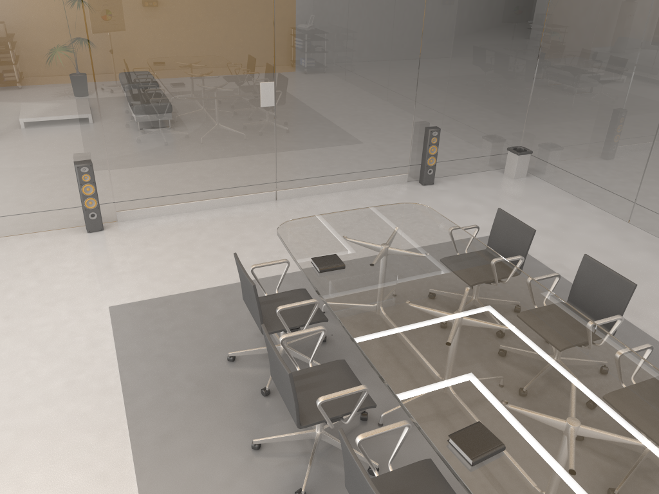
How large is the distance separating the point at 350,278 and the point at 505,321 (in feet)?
3.18

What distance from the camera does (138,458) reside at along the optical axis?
126 inches

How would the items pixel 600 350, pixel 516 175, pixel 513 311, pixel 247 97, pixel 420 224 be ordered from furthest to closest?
1. pixel 516 175
2. pixel 247 97
3. pixel 420 224
4. pixel 513 311
5. pixel 600 350

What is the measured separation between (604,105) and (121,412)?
573cm

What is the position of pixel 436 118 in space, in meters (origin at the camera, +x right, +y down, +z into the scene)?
(1.28, -1.54, 6.85)

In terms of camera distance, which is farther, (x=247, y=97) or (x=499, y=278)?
(x=247, y=97)

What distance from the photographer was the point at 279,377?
2.96 meters

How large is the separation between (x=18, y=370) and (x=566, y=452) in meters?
3.39

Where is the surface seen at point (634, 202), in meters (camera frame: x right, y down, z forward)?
(3.27, -0.48, 6.13)

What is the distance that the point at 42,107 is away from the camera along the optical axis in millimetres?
5115

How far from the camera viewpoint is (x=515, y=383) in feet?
9.18

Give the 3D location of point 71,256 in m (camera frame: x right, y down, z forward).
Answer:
(-2.36, 0.09, 5.20)

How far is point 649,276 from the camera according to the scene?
17.1 feet

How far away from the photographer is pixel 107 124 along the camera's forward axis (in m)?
5.39

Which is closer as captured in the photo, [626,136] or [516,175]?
[626,136]

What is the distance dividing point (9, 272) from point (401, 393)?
12.6 feet

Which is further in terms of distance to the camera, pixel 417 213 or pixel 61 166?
pixel 61 166

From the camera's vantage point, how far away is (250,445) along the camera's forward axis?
3320mm

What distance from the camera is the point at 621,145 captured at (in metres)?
6.17

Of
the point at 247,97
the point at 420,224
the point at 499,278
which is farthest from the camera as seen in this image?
the point at 247,97

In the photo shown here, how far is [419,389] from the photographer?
2737 mm

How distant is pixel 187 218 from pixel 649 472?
4.75 meters

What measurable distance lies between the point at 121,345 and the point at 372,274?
6.22ft
